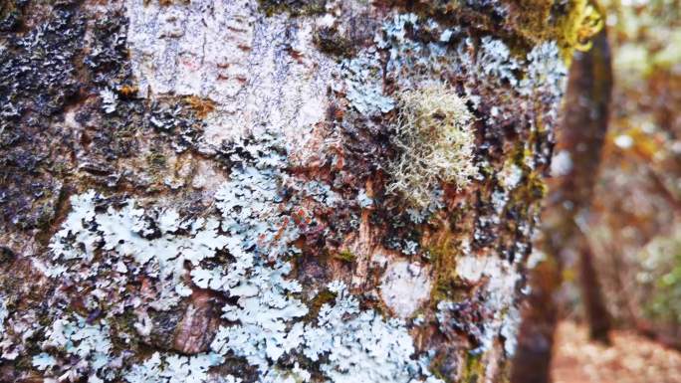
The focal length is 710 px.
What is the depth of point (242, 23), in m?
0.289
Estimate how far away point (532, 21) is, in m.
0.331
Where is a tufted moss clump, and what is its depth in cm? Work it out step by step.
Position in the image: (431, 143)
Opposite edges: (419, 206), (442, 84)
Size in the image = √((442 − 419)² + (206 − 84)²) = 124 px
True size ≈ 5.3 cm
Distance = focal length × true size / size in the image = 710 × 5.3 / 124 = 30.3 cm
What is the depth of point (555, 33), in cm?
34.3
